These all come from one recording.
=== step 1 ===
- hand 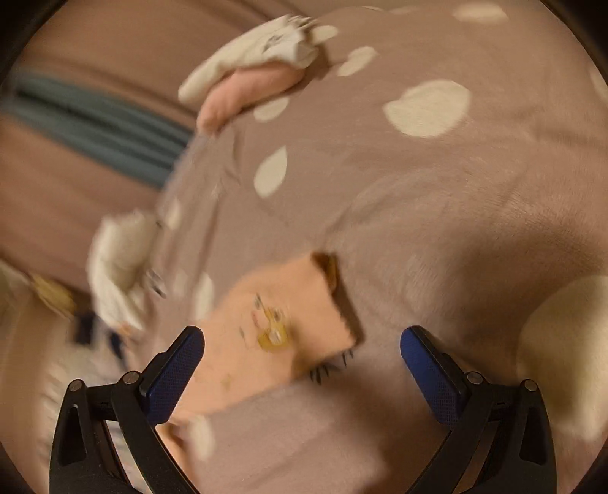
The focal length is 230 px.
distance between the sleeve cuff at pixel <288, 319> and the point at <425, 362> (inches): 3
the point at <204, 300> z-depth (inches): 11
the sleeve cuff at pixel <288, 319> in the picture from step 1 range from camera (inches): 5
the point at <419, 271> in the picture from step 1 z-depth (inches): 4
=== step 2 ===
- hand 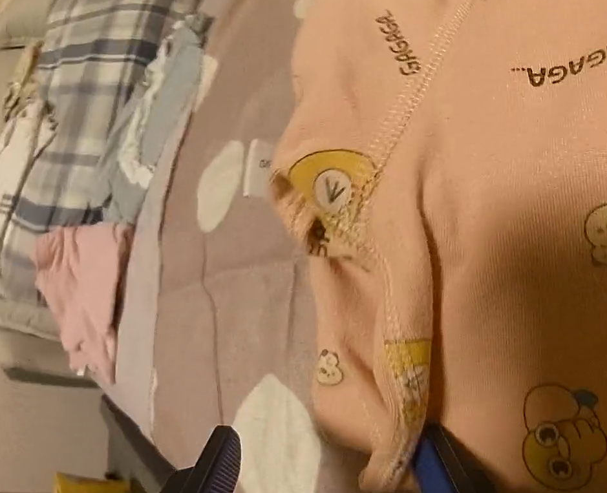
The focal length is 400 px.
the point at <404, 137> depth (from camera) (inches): 3
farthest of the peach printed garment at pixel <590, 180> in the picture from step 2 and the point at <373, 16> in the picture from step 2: point at <373, 16> in the picture from step 2
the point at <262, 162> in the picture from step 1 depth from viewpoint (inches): 10
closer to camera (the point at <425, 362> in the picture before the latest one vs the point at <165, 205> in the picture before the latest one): point at <425, 362> in the picture before the latest one
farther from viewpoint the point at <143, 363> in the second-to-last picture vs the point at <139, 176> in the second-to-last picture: point at <139, 176> in the second-to-last picture
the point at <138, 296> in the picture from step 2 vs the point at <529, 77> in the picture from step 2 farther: point at <138, 296> in the picture from step 2
